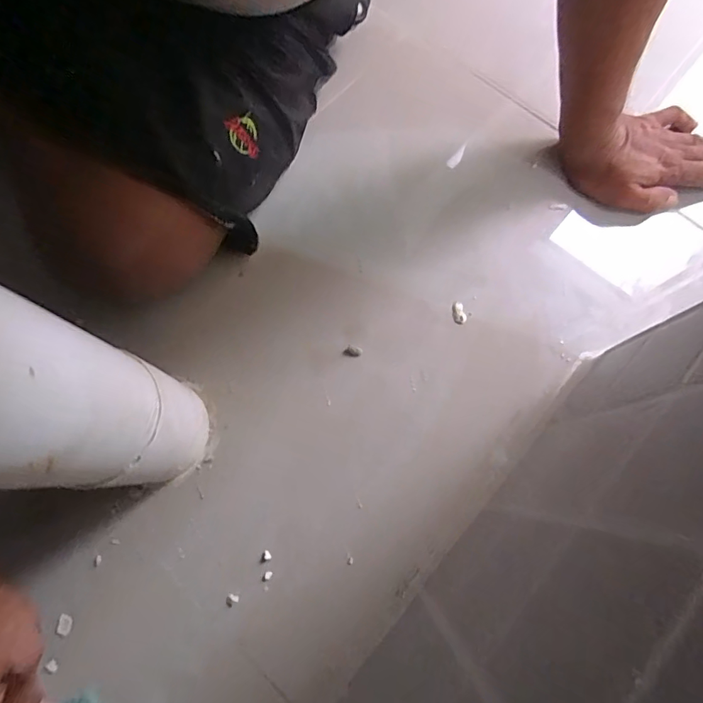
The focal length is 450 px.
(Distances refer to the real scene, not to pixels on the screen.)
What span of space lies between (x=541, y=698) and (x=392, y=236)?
393 millimetres

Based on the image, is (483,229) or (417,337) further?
(483,229)

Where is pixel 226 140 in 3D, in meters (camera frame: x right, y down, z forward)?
(-0.103, -0.173, 0.370)

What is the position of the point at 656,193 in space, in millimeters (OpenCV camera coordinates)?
(312, -162, 461)

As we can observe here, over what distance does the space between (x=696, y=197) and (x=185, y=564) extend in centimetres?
62.4

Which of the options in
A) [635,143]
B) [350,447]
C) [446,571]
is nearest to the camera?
[446,571]

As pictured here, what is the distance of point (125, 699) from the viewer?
0.345m

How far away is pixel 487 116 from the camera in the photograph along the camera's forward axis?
1.643ft

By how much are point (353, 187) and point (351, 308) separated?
0.456 feet

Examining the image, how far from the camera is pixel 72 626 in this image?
36.3cm

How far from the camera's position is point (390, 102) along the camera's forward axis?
1.678 ft

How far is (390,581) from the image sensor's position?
0.364 meters

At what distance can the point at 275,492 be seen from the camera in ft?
1.303

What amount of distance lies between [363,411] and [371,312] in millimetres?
100

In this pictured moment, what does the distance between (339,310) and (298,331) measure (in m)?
0.046

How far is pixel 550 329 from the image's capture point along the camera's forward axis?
0.439 metres

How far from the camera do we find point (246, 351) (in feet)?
1.418

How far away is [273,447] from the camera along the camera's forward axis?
0.410 metres

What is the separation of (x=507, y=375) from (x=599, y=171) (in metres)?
0.234

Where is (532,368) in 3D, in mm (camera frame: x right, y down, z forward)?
(172, 16, 429)

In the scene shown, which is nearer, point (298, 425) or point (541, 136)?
point (298, 425)

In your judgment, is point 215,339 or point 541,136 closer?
point 215,339

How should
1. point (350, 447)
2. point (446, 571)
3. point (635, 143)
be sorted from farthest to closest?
1. point (635, 143)
2. point (350, 447)
3. point (446, 571)
